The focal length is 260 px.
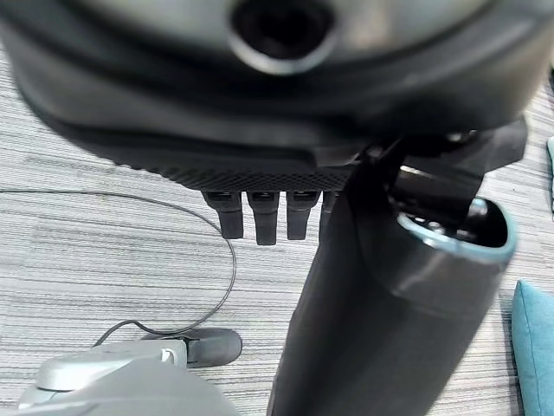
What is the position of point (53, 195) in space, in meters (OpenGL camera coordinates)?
(-0.490, 0.048, -0.542)

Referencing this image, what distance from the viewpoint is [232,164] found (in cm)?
6.7

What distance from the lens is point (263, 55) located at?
0.046 meters

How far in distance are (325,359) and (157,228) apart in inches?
23.24

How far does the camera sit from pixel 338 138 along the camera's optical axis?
2.29 inches

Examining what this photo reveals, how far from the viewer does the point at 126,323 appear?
53.7 cm

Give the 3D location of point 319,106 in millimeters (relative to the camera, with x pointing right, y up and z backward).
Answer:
(6, 22, -52)

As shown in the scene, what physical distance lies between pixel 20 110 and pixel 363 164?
0.789 meters

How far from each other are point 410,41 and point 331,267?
50 mm

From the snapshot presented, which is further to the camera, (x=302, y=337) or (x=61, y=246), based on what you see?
(x=61, y=246)

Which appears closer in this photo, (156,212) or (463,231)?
(463,231)

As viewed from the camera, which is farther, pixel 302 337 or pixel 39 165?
pixel 39 165

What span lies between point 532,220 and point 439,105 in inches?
46.90

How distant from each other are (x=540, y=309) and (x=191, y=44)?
985 mm

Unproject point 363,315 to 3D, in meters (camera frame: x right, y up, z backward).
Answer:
(0.017, -0.023, -0.061)

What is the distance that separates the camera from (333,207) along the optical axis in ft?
0.238

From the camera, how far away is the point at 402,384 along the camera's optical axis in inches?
2.48

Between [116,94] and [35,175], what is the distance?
0.700 m

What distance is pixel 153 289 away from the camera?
21.95 inches

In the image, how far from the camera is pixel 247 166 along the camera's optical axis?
6.9 cm

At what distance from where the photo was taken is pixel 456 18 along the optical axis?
41 mm
